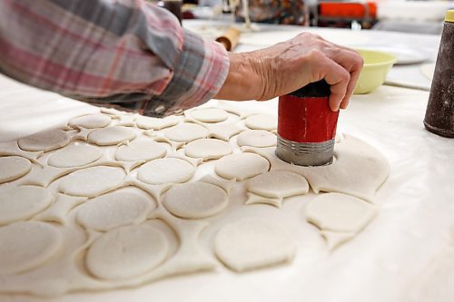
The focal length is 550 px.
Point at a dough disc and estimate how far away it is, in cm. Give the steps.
Pixel: (126, 252)
Edges: (86, 263), (167, 241)
Size in pixels = sqrt((167 - 86)^2 + (263 - 241)^2) = 84 px
Real size: about 8.2 cm
Distance = focal length * real size / size in pixels = 550 * 8.2 / 84 = 53.7 cm
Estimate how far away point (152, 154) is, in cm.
72.4
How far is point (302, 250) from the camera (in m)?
0.55
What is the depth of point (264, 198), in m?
0.62
